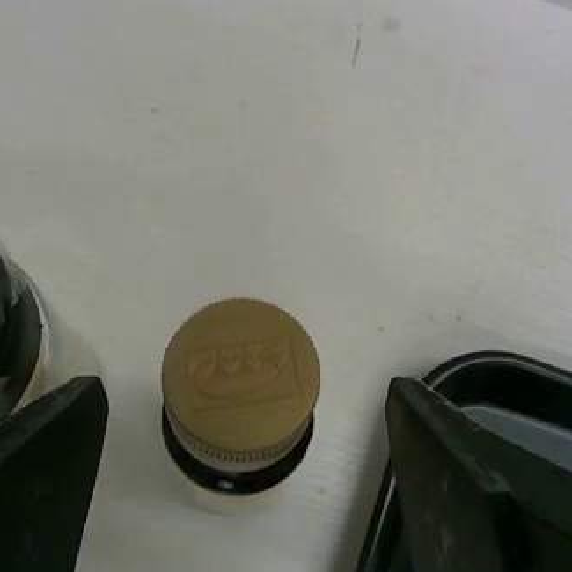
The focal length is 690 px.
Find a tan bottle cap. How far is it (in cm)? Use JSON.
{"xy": [240, 370], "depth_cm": 12.0}
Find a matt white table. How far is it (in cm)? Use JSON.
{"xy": [243, 44], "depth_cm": 31.8}
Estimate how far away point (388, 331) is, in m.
0.282
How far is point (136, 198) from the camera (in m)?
0.293
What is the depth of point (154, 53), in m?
0.314
